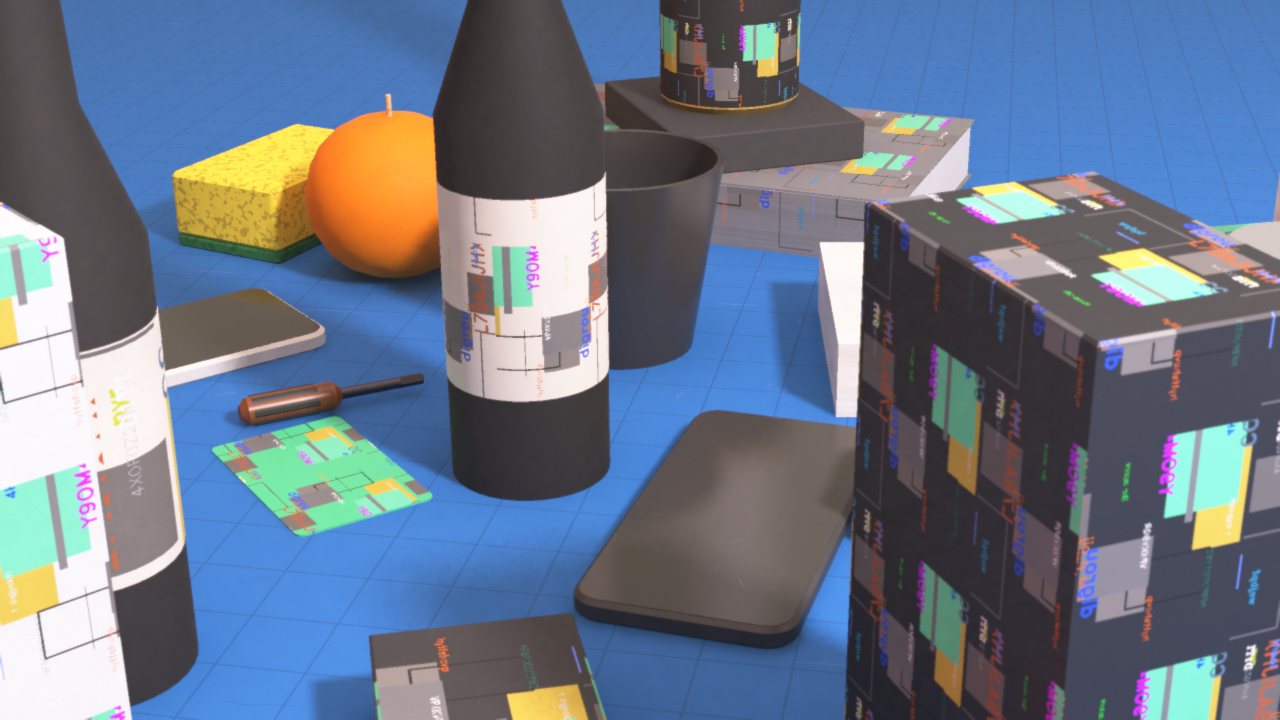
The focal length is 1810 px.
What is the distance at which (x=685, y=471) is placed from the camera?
66.5cm

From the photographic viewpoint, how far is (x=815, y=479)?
65.8cm

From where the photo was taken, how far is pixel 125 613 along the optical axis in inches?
20.94

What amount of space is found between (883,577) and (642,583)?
0.485 ft

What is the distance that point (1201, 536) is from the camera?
0.382m

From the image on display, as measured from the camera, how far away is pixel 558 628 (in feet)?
1.746

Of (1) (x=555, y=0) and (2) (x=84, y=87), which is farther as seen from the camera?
(2) (x=84, y=87)

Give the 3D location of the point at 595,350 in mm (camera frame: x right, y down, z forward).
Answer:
(-16, -3, 655)

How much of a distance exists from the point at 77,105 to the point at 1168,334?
301mm

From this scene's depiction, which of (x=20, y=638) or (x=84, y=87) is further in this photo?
(x=84, y=87)

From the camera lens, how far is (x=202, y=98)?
3.916ft

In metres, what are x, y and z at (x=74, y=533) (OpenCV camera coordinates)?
(-0.134, 0.041, 0.431)

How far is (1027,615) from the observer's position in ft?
1.291

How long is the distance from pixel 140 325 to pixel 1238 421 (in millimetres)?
299

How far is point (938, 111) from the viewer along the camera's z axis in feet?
3.761

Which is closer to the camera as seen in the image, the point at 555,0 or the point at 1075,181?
the point at 1075,181

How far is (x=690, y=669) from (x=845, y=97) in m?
0.686
